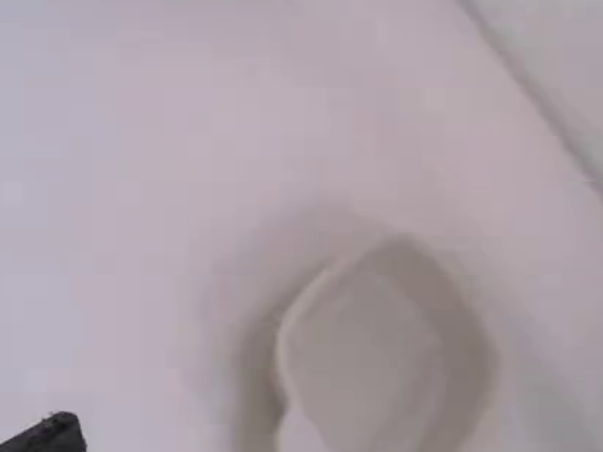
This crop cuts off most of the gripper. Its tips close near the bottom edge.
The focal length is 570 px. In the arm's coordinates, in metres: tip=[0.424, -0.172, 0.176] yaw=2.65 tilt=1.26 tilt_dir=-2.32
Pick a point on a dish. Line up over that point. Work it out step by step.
Dish: at (381, 382)
Where the gripper would land: below the picture
Offset right in the picture ≈ 0.170 m
Offset up in the picture ≈ 0.142 m
Picture right, in the arm's axes = (cos(yaw), sin(yaw)) = (cos(2.65), sin(2.65)) = (-0.882, 0.472)
Picture up, in the arm's axes = (-sin(yaw), cos(yaw)) = (-0.472, -0.882)
Move = offset right · picture right + offset up · picture up = 0.170 · (-0.882, 0.472) + 0.142 · (-0.472, -0.882) = (-0.217, -0.045) m
Target = tip + move = (0.424, -0.172) + (-0.217, -0.045) = (0.207, -0.217) m
Length of the move = √((-0.217)² + (-0.045)²) = 0.222 m
Lined up already (within 0.02 m)? 0.222 ≥ 0.02, so no
